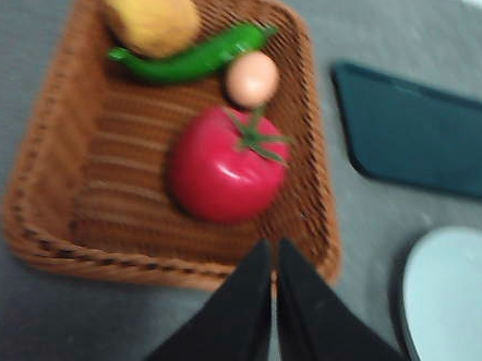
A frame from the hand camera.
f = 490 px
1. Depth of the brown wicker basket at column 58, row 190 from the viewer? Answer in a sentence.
The distance from the camera to the brown wicker basket at column 58, row 190 is 29.8 centimeters.
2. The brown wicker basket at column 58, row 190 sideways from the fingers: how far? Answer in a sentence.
The side offset from the fingertips to the brown wicker basket at column 58, row 190 works out to 13.0 centimeters to the left.
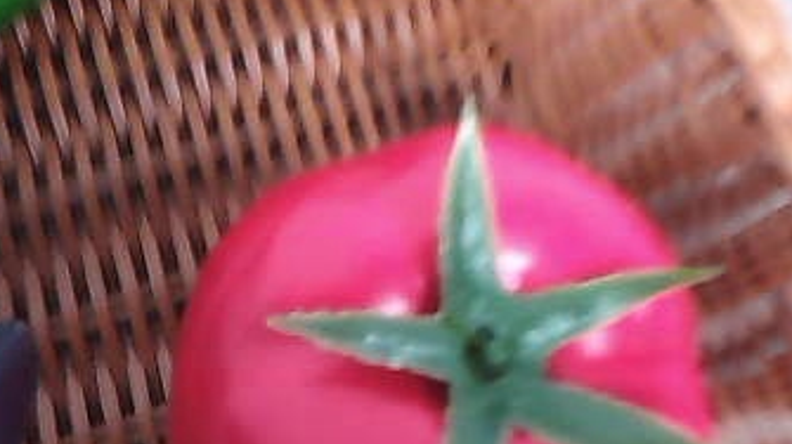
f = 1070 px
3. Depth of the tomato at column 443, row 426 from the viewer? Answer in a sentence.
The distance from the camera to the tomato at column 443, row 426 is 12.9 centimeters.
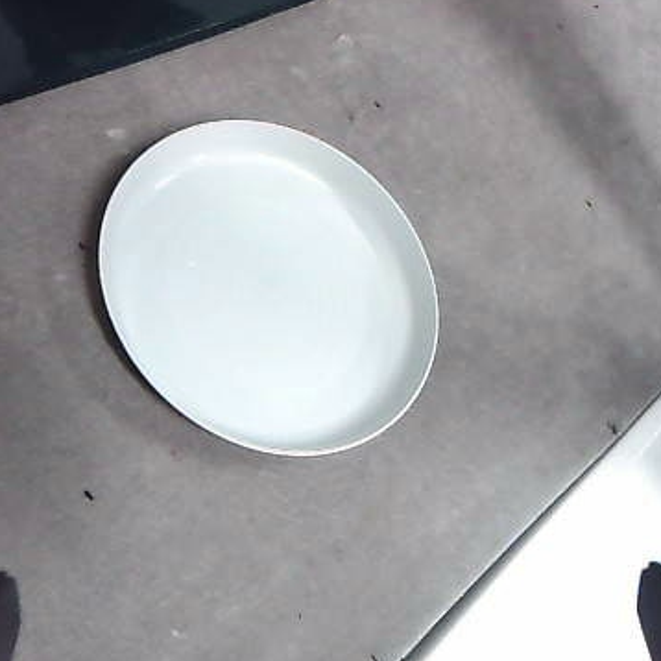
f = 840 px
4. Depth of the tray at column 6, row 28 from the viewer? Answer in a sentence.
The distance from the camera to the tray at column 6, row 28 is 42.5 centimeters.
